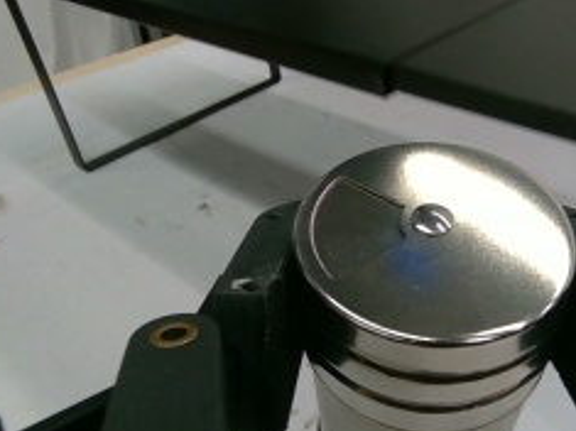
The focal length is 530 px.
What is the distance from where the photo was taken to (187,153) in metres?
0.445

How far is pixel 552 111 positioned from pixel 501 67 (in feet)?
0.107

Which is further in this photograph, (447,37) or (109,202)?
(109,202)

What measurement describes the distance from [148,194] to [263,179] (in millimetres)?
82

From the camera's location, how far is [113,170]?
43.5 centimetres

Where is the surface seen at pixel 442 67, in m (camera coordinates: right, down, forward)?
(0.052, -0.050, 0.173)

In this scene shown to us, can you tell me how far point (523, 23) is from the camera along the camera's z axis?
0.204 metres

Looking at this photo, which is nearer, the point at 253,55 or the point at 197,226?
the point at 253,55

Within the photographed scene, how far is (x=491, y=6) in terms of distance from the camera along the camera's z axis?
22.5cm

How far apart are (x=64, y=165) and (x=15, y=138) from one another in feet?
0.264

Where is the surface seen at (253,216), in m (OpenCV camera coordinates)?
(-0.022, 0.001, 0.366)

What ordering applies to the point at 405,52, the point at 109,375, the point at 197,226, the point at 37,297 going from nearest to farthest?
1. the point at 405,52
2. the point at 109,375
3. the point at 37,297
4. the point at 197,226

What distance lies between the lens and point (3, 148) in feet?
1.586

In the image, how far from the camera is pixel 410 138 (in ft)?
1.398

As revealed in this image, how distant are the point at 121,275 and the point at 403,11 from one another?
0.221 m

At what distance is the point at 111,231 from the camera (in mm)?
371

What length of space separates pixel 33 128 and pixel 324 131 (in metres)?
0.261

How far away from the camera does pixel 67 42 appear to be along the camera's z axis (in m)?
1.739

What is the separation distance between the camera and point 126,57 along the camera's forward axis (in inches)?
25.16

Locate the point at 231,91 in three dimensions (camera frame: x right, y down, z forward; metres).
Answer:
(-0.053, -0.122, 0.537)

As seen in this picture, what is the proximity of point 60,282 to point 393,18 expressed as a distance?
24.4cm

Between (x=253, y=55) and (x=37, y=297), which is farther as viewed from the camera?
(x=37, y=297)

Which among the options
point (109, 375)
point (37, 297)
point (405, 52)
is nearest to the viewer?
point (405, 52)
